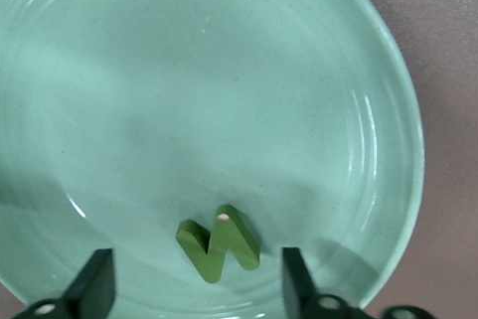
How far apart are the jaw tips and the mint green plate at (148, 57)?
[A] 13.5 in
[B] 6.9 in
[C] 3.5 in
C
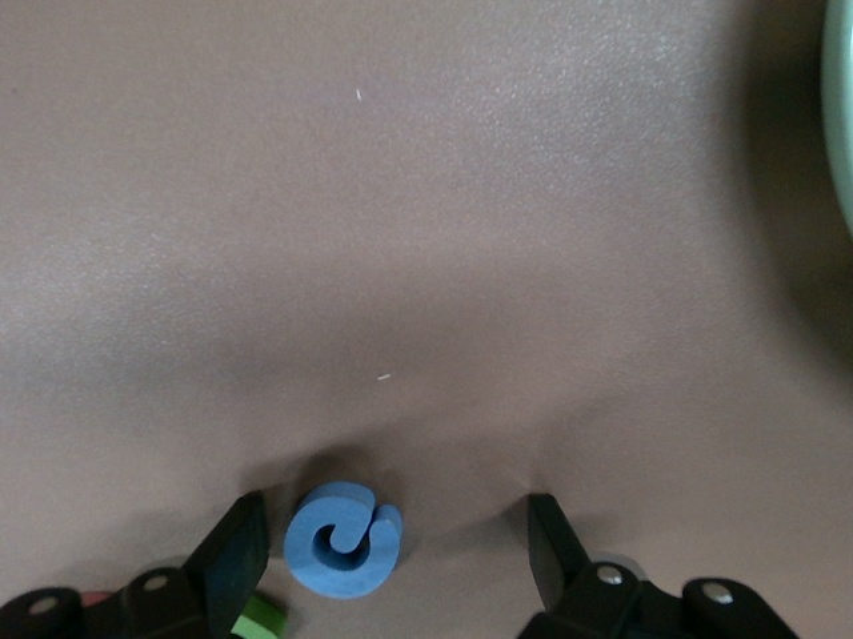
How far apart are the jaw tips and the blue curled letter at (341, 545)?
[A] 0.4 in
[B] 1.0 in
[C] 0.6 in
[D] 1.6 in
B
